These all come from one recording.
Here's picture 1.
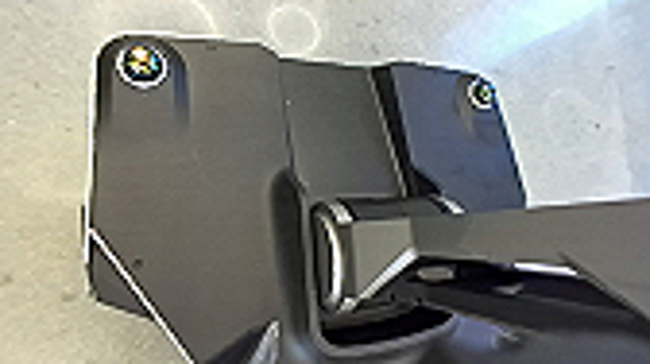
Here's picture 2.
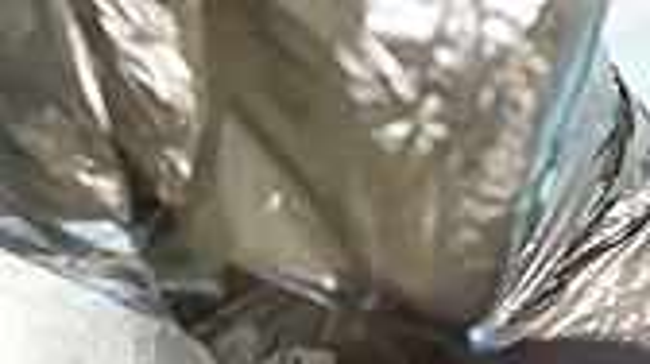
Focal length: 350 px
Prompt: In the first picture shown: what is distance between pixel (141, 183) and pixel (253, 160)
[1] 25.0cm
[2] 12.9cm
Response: 2

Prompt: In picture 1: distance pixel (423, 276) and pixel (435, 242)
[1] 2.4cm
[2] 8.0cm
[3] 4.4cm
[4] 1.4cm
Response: 2

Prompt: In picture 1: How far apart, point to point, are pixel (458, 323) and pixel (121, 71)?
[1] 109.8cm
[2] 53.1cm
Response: 2

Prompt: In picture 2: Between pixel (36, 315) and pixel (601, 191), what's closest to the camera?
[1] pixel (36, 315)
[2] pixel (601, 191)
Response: 2

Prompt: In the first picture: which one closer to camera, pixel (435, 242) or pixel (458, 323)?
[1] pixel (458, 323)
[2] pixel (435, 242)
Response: 2

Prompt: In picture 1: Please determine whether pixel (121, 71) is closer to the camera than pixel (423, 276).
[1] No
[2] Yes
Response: 1

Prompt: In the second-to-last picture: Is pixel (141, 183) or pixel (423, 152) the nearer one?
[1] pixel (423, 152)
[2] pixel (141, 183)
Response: 2

